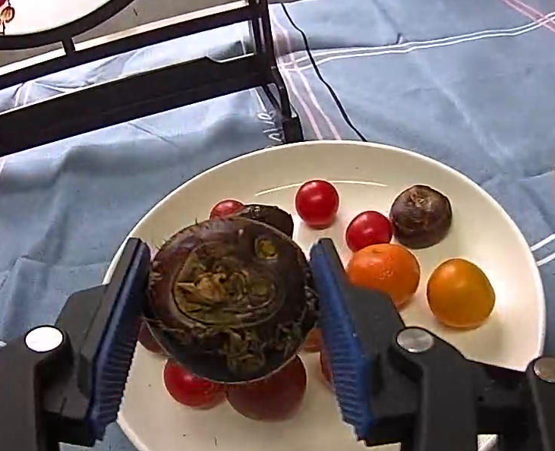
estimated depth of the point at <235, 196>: 33.1 cm
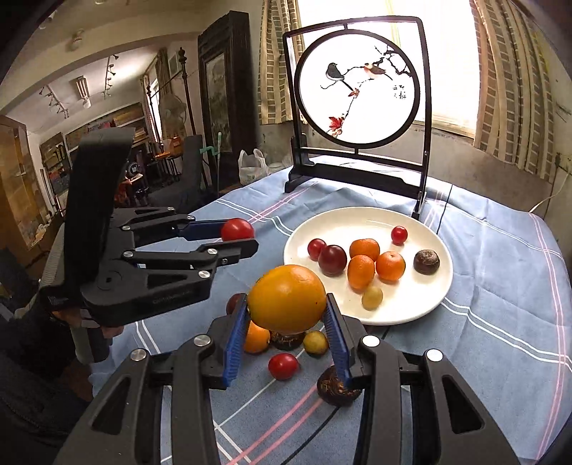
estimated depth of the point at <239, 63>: 116.9 cm
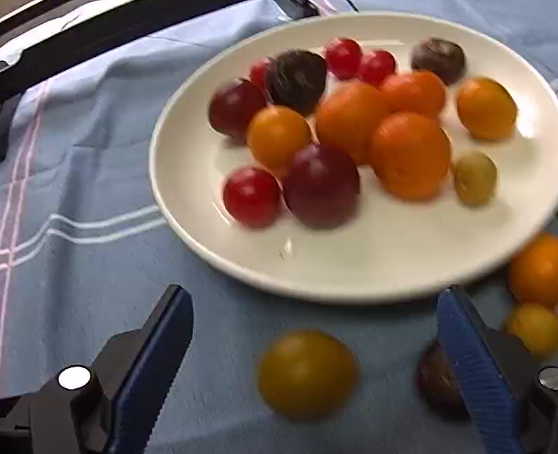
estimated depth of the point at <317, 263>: 21.3 cm
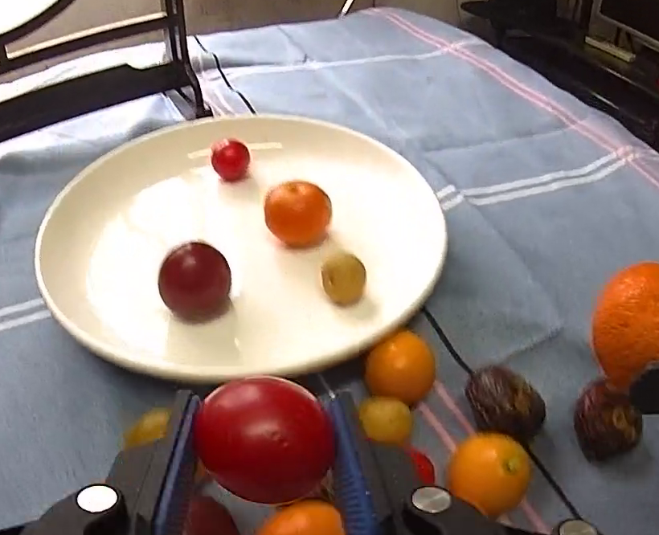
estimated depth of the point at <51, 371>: 23.6 cm
